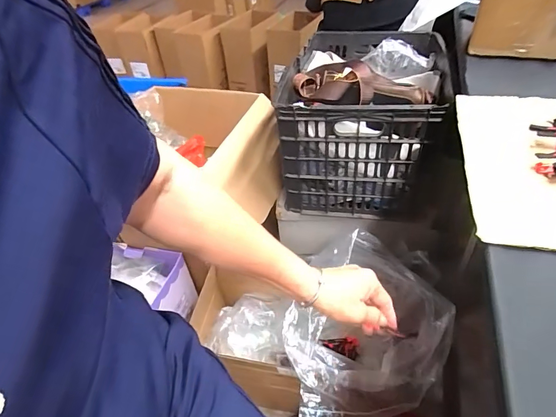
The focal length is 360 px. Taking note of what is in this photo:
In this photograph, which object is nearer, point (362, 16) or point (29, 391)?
point (29, 391)

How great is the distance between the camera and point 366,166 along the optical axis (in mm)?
751

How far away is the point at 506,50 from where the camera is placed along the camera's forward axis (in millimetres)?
636

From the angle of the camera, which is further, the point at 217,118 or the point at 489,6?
the point at 217,118

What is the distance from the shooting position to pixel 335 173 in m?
0.776

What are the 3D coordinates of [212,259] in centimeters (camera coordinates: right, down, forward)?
(-7.1, 5.5, 38.5)

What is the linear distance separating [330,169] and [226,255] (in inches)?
17.56

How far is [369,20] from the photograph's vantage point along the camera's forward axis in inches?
53.87

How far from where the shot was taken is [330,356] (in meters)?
0.658

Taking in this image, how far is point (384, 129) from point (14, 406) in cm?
67.3

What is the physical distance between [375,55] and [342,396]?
0.832m

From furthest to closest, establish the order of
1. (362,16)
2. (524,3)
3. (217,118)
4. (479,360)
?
(362,16)
(217,118)
(479,360)
(524,3)

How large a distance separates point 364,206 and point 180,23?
172.7 centimetres

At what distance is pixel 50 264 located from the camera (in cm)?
15.3

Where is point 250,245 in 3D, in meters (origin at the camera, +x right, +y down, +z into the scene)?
(-0.030, 0.040, 0.386)

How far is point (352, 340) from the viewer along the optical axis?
32.06 inches

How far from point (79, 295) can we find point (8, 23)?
11.7 centimetres

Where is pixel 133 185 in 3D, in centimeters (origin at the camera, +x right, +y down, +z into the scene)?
(-10.7, -1.7, 26.5)

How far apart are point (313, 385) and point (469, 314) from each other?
42.1 centimetres

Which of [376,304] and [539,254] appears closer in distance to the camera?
[539,254]

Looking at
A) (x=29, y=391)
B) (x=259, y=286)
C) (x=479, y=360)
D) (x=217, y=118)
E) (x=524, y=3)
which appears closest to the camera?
(x=29, y=391)

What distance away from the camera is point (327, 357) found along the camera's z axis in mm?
656

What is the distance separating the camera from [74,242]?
0.537ft
